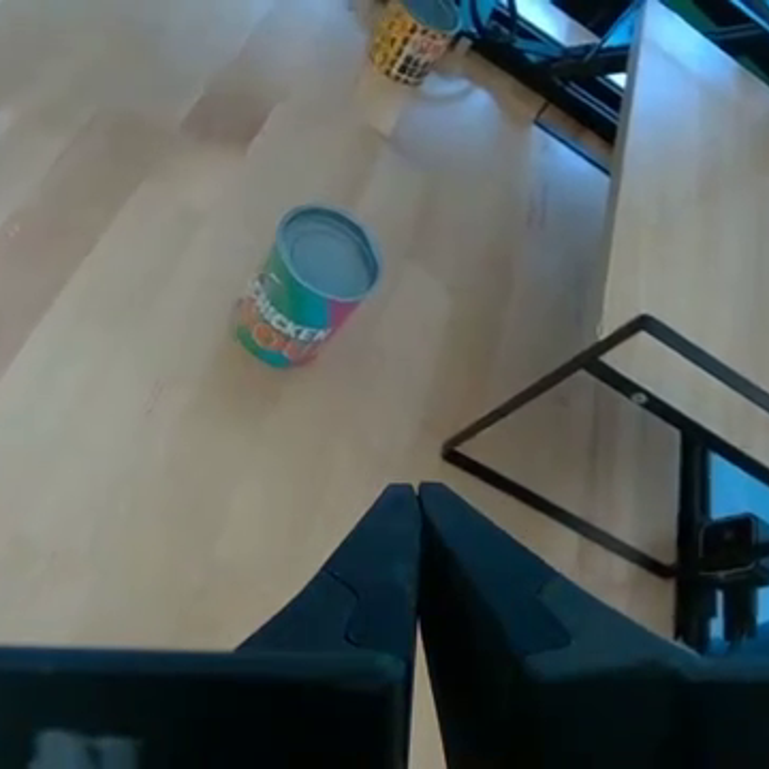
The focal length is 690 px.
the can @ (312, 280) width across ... 5.5 centimetres
